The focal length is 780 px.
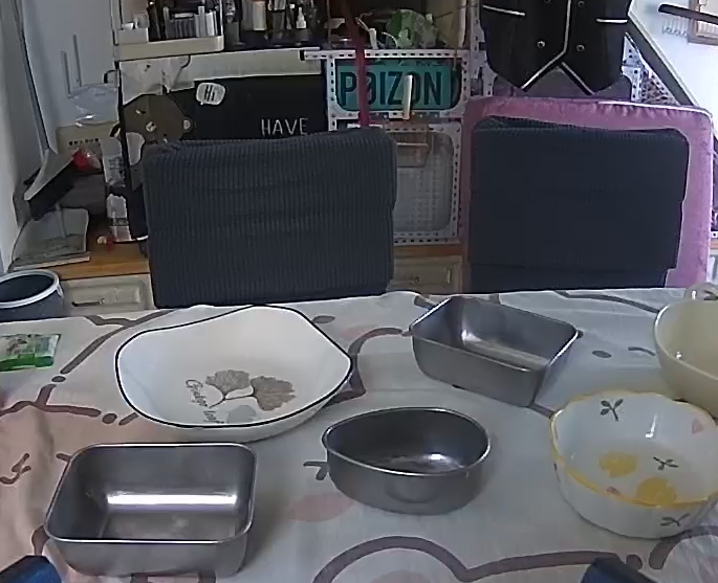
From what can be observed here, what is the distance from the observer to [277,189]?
1.197 m

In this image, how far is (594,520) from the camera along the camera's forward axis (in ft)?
1.732

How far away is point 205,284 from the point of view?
4.010ft

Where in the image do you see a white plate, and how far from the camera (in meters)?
(235,367), 0.742 meters

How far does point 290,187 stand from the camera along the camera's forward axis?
120.2 centimetres

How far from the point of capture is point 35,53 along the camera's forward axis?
2.505 m

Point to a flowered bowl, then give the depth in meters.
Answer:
(644, 462), 0.588 meters

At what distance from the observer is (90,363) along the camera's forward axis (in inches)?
29.60

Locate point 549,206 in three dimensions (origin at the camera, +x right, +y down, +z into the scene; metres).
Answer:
(0.328, -0.150, 1.325)

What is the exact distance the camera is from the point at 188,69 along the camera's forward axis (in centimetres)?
224.2

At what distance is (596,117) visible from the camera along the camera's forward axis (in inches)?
84.83

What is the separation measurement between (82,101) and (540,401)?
7.716ft

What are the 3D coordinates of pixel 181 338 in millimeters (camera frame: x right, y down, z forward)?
(-183, 47, 797)

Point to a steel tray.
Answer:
(494,349)

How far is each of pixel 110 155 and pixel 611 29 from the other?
1.626 metres

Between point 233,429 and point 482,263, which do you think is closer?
point 233,429

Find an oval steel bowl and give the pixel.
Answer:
(408,458)

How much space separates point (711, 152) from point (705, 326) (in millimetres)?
1695

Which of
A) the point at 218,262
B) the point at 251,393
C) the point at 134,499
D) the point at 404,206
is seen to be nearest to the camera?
the point at 134,499

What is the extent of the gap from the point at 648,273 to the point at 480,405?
82.1 cm

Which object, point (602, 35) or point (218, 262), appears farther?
point (602, 35)
